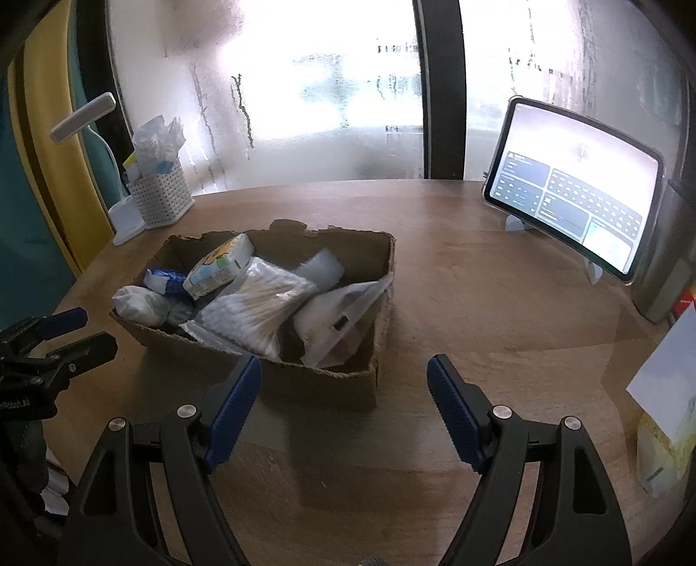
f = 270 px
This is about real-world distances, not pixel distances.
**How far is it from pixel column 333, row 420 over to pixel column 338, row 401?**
0.024m.

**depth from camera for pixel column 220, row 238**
0.251m.

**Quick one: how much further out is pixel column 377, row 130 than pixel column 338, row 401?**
0.293m.

